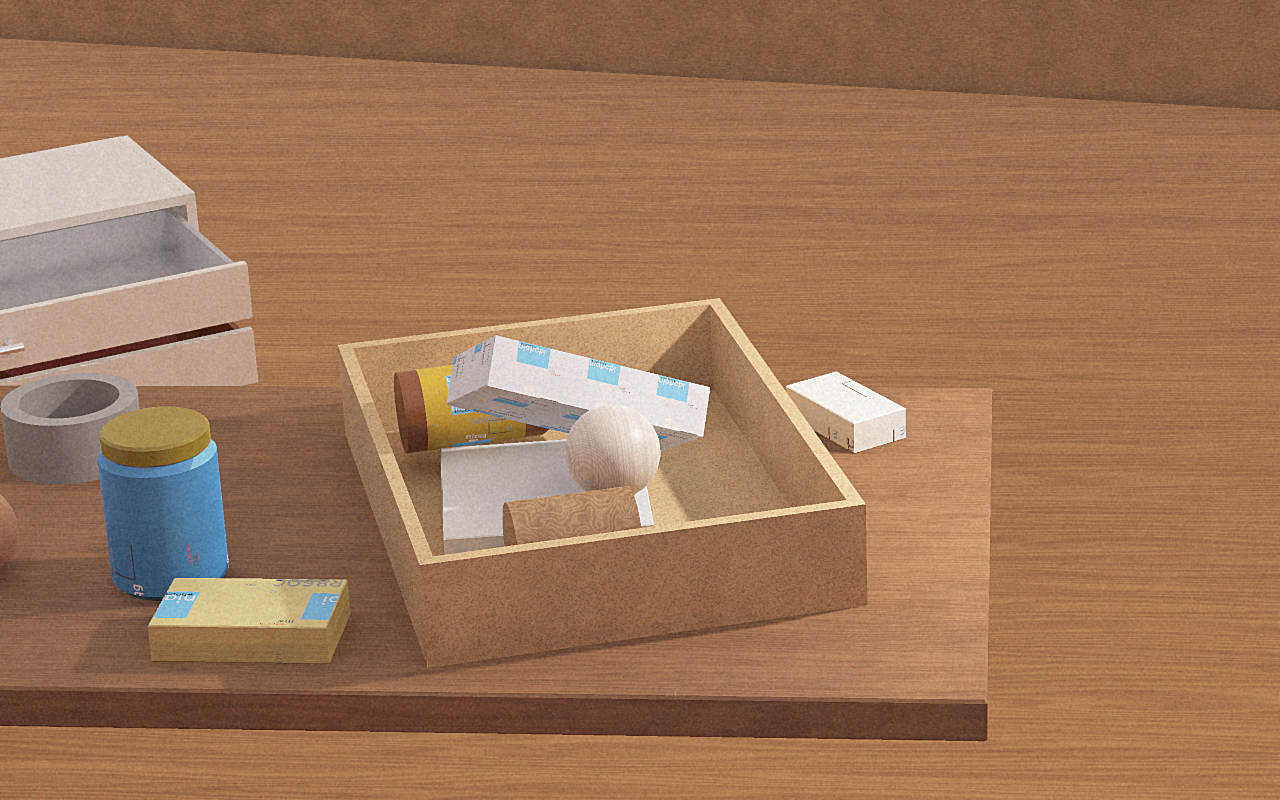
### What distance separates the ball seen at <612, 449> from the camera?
About 2.14 m

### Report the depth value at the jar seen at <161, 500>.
About 2.12 m

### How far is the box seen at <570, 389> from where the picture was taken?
About 2.19 m

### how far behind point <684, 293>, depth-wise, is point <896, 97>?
About 0.88 m

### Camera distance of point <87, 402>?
About 2.41 m

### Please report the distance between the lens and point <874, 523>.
About 2.22 m

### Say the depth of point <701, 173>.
About 5.43 m

